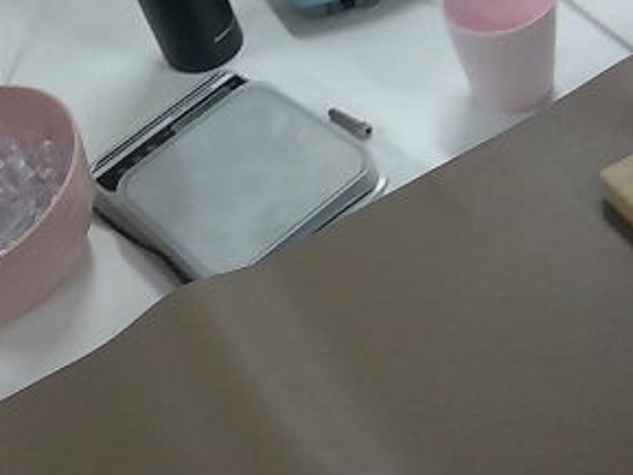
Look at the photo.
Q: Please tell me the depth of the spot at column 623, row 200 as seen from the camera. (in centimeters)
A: 49.3
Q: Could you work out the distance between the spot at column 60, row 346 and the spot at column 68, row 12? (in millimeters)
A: 399
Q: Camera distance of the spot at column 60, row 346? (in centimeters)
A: 68.2
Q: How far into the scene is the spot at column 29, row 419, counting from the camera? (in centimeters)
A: 51.8
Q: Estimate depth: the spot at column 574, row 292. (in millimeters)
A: 488
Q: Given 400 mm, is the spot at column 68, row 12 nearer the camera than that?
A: no
